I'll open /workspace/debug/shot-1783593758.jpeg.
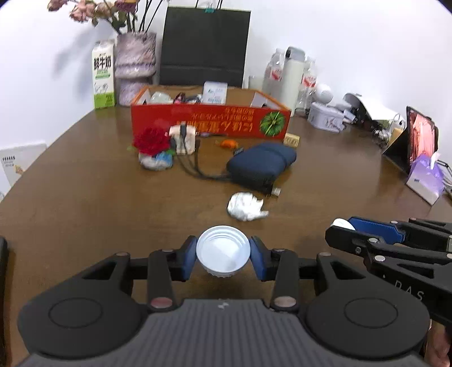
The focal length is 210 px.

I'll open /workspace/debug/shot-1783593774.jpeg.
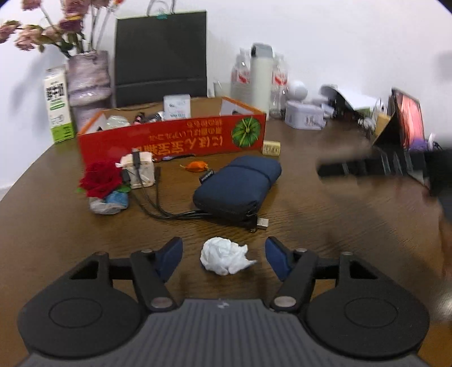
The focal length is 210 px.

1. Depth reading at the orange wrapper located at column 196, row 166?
about 30.9 cm
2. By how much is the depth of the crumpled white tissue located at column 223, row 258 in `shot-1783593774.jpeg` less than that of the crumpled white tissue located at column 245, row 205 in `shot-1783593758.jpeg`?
7.4 cm
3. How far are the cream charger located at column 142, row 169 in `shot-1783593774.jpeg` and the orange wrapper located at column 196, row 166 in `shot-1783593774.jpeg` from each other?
about 8.2 cm
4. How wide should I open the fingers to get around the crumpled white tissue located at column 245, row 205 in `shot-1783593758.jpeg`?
about 4.3 cm
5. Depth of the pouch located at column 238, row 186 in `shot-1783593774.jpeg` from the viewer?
about 21.5 cm
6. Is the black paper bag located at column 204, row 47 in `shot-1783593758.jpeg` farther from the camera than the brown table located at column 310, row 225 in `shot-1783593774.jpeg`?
yes
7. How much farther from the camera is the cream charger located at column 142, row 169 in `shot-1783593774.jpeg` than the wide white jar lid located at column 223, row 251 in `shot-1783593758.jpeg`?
12.8 cm
